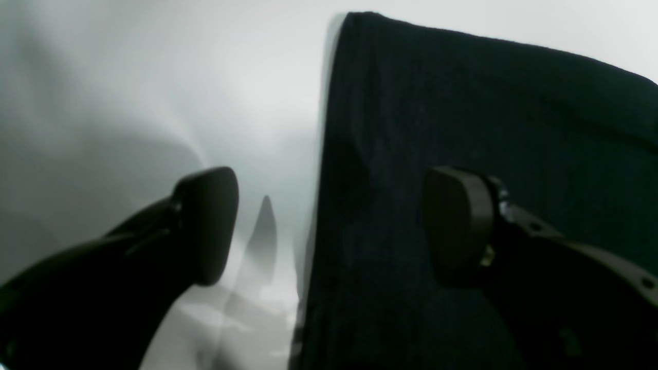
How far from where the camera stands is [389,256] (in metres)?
0.157

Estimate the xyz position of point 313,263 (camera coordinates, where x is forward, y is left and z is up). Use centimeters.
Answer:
(15.9, 1.2, -4.3)

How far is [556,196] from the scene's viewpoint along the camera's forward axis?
0.159 metres

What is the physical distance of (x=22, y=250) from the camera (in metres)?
0.166

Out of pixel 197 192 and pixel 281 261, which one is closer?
pixel 197 192

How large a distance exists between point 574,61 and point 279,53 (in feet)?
0.576

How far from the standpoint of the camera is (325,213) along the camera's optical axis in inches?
6.35

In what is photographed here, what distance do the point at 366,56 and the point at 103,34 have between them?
0.169m

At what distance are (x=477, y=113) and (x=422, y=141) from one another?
0.123 ft

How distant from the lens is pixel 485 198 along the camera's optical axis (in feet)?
0.236

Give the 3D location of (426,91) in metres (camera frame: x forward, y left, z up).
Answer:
(0.164, -0.054, 0.057)

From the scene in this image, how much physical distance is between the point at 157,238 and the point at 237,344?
4.73 inches

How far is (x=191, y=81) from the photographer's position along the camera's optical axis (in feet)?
0.559

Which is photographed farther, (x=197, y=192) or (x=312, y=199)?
(x=312, y=199)

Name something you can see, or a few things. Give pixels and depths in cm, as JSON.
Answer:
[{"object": "shirt", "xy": [488, 102], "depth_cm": 16.5}]

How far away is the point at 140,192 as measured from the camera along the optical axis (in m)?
0.166

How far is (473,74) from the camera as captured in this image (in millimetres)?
165
